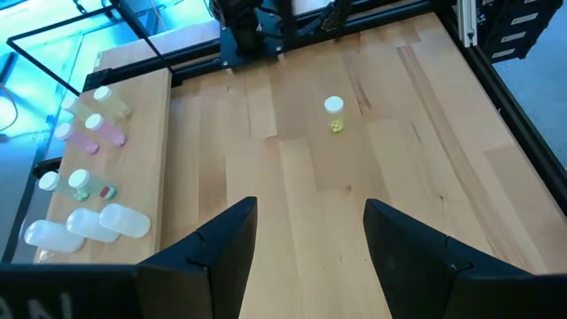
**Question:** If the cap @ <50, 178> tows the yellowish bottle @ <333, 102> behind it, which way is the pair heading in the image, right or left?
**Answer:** left

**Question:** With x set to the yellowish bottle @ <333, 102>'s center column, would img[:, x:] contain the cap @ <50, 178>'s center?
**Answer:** no

